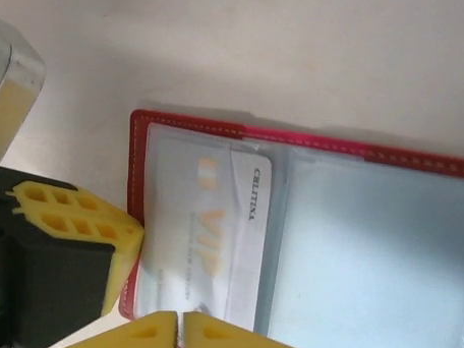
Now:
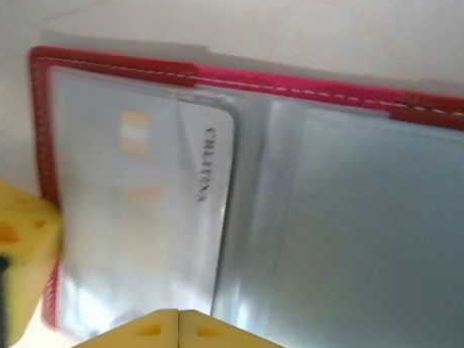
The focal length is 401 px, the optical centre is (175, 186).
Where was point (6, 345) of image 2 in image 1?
[100, 314]
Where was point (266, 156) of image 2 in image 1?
[288, 185]
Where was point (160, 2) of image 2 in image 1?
[222, 84]
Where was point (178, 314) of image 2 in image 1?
on the gripper
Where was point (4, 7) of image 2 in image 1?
[114, 82]
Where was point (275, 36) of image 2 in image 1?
[294, 108]
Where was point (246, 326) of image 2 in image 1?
[273, 311]
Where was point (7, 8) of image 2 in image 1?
[116, 83]
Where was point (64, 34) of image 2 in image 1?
[155, 101]
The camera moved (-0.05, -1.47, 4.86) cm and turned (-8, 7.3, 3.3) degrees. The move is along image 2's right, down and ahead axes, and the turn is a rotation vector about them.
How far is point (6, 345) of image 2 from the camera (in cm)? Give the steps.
Same point in image 1: (100, 314)
Lens distortion: small
Corrected for the turn = (100, 314) rotated by (8, -7.3, -3.3) degrees = (55, 263)
Parallax in y = 263 - 345 = -82 px
Pixels from centre = 263 - 186 = 77 px
Depth = (focal length * move down - pixels from centre * move ahead) / parallax = (401 * (-1.47) - 77 * 4.86) / (-82) = (-589.47 - 374.22) / (-82) = -963.69 / (-82) = 11.8 cm
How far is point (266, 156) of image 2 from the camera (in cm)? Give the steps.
Same point in image 1: (288, 185)
Lens distortion: small
Corrected for the turn = (288, 185) rotated by (8, -7.3, -3.3) degrees = (234, 124)
Parallax in x = 234 - 266 = -32 px
Pixels from centre = 234 - 175 = 59 px
Depth = (focal length * move right - pixels from centre * move ahead) / parallax = (401 * (-0.05) - 59 * 4.86) / (-32) = (-20.05 - 286.74) / (-32) = -306.79 / (-32) = 9.6 cm
